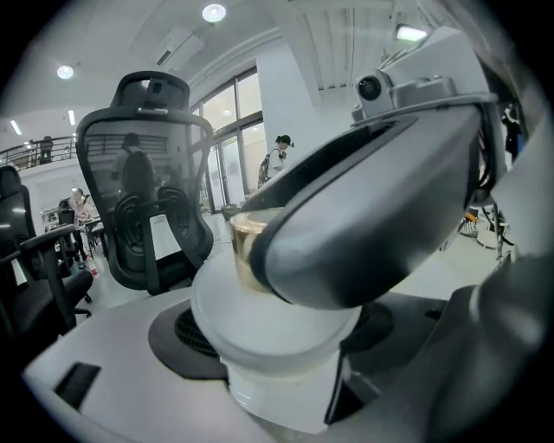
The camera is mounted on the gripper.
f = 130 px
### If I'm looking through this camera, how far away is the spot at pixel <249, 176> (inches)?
Estimated at 135.5in.

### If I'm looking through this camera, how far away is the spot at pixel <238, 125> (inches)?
Estimated at 120.1in.

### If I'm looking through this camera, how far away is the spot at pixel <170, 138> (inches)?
Estimated at 13.2in.

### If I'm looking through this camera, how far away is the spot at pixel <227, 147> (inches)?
Estimated at 135.5in.

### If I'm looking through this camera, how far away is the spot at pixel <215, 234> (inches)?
Estimated at 92.4in.

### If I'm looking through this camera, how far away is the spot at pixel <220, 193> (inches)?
Estimated at 155.3in.

